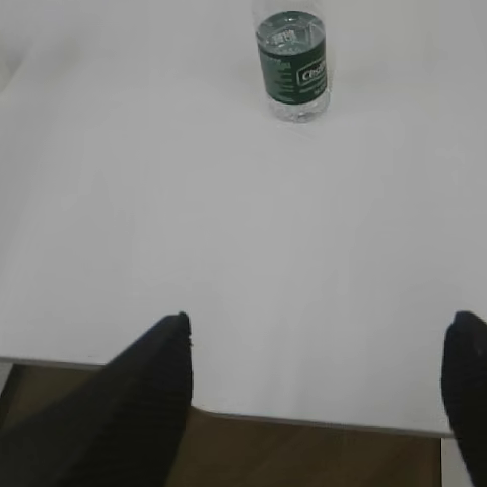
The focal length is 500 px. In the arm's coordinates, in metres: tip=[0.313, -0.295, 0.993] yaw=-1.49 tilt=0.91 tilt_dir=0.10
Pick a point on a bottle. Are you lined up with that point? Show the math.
Bottle: pixel (289, 25)
Spot straight below the gripper: (318, 468)
Offset right in the picture ≈ -0.018 m
Offset up in the picture ≈ 0.311 m
Picture right, in the arm's axes = (cos(yaw), sin(yaw)) = (cos(-1.49), sin(-1.49)) = (0.081, -0.997)
Picture up, in the arm's axes = (-sin(yaw), cos(yaw)) = (0.997, 0.081)
Move = offset right * picture right + offset up * picture up = -0.018 * (0.081, -0.997) + 0.311 * (0.997, 0.081) = (0.309, 0.043) m
New position = tip + move = (0.313, -0.295) + (0.309, 0.043) = (0.622, -0.252) m
Distance to move = sqrt(0.309^2 + 0.043^2) = 0.312 m
Lined up (within 0.02 m)? 0.312 >= 0.02, so no
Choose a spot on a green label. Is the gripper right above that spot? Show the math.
Green label: pixel (293, 76)
Spot straight below the gripper: (318, 468)
Offset right in the picture ≈ -0.016 m
Offset up in the picture ≈ 0.295 m
Picture right, in the arm's axes = (cos(yaw), sin(yaw)) = (cos(-1.49), sin(-1.49)) = (0.081, -0.997)
Picture up, in the arm's axes = (-sin(yaw), cos(yaw)) = (0.997, 0.081)
Move = offset right * picture right + offset up * picture up = -0.016 * (0.081, -0.997) + 0.295 * (0.997, 0.081) = (0.293, 0.040) m
New position = tip + move = (0.313, -0.295) + (0.293, 0.040) = (0.606, -0.255) m
Distance to move = sqrt(0.293^2 + 0.040^2) = 0.296 m
Lined up (within 0.02 m)? 0.296 >= 0.02, so no
